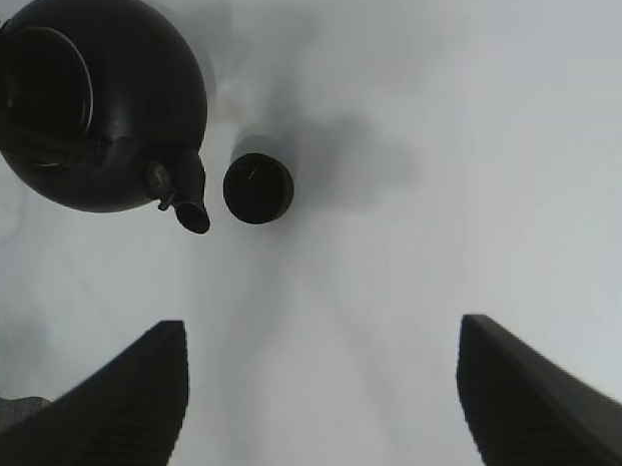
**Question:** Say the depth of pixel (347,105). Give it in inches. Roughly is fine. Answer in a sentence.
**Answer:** The estimated depth of pixel (347,105) from the camera is 15 inches.

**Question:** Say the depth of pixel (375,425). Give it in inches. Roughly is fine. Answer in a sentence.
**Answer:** The estimated depth of pixel (375,425) from the camera is 15 inches.

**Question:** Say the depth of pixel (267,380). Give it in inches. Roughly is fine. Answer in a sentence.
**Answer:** The estimated depth of pixel (267,380) from the camera is 16 inches.

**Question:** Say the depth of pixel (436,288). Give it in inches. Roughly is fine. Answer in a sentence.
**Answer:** The estimated depth of pixel (436,288) from the camera is 14 inches.

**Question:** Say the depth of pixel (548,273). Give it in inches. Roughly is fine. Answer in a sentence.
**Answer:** The estimated depth of pixel (548,273) from the camera is 13 inches.

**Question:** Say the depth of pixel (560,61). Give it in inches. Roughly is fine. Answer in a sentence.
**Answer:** The estimated depth of pixel (560,61) from the camera is 13 inches.

